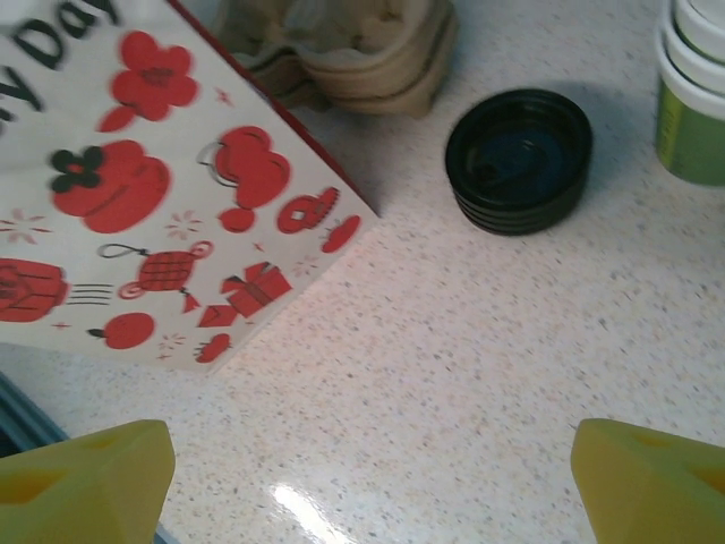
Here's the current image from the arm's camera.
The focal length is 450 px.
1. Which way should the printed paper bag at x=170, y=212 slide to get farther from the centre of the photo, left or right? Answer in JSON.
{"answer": "left"}
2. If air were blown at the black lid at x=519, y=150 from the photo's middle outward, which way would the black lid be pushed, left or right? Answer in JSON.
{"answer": "right"}
